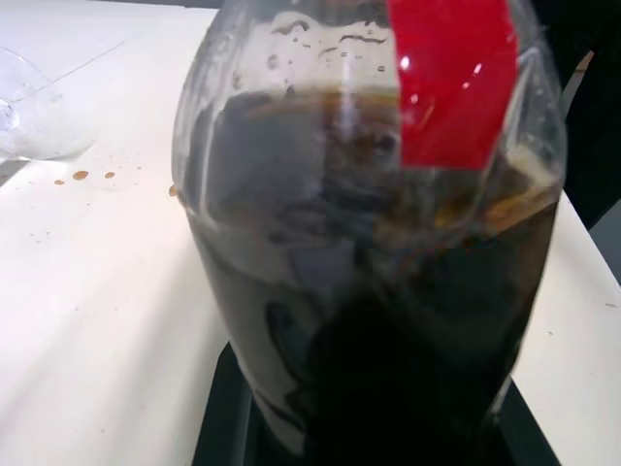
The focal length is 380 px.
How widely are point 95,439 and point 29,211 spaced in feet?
0.475

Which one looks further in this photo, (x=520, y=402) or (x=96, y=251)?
(x=96, y=251)

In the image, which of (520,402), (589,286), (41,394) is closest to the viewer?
(520,402)

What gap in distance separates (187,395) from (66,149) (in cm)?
20.3

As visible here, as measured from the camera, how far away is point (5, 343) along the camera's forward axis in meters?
0.147

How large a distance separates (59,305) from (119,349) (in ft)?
0.128

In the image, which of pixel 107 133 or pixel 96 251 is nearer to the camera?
pixel 96 251

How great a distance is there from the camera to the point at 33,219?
0.203 meters

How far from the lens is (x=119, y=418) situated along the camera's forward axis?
0.127 metres

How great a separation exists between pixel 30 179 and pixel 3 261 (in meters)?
0.073

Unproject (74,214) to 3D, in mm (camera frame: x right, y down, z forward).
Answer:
(-129, -11, 207)

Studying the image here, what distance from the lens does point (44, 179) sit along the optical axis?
22.9 cm

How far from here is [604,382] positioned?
0.147 meters

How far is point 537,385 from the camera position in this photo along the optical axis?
0.472 feet

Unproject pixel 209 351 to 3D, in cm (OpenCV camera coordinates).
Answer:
(-3.9, 4.5, 14.7)

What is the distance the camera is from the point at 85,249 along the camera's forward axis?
0.187 m

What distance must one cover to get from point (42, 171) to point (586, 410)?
0.994 ft

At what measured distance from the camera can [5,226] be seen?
7.79 inches

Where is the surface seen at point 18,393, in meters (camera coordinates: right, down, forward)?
(-0.102, 0.056, 0.132)

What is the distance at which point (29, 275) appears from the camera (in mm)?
173

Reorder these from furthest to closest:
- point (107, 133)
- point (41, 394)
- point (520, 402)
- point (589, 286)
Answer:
point (107, 133), point (589, 286), point (41, 394), point (520, 402)

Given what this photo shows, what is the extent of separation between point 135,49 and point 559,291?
0.449m

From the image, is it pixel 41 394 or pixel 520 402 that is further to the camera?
pixel 41 394
